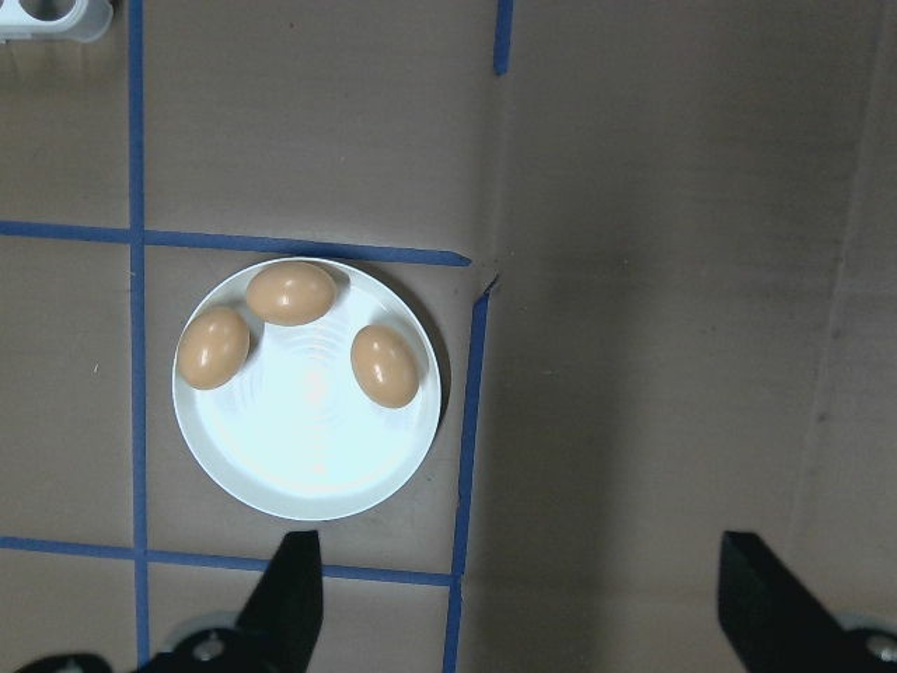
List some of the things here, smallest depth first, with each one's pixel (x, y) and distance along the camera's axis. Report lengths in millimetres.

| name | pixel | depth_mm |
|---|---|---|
| brown egg | [288, 293] | 405 |
| brown egg | [383, 363] | 407 |
| brown egg | [215, 345] | 413 |
| white plate | [293, 435] | 454 |

